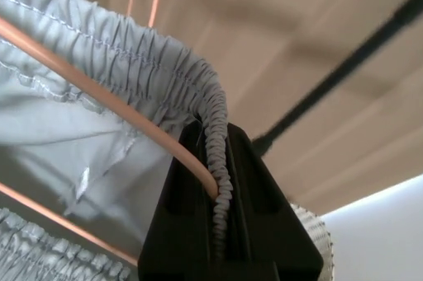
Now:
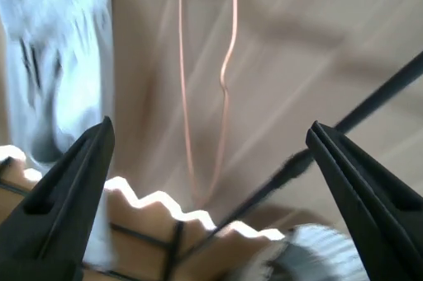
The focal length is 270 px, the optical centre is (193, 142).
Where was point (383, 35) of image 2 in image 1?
[335, 18]
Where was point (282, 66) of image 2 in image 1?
[240, 49]
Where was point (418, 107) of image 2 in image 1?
[367, 89]
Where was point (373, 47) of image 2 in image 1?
[326, 30]
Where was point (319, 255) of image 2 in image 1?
hidden
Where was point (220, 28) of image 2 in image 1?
[174, 9]
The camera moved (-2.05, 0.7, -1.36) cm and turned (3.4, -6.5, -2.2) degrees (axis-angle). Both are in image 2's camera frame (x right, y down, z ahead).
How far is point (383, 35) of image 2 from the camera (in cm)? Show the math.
In image 1: (335, 18)
Lens distortion: small
Without the rotation = (335, 18) rotated by (-3.4, 6.5, 2.2) degrees = (377, 35)
Shift in x = 377 - 383 = -6 px, too small to triangulate
Depth ≈ 48.0 cm
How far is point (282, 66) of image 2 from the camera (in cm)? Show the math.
In image 1: (240, 49)
Lens distortion: small
Without the rotation = (240, 49) rotated by (-3.4, 6.5, 2.2) degrees = (274, 67)
Shift in x = 274 - 282 = -8 px, too small to triangulate
Depth ≈ 56.1 cm
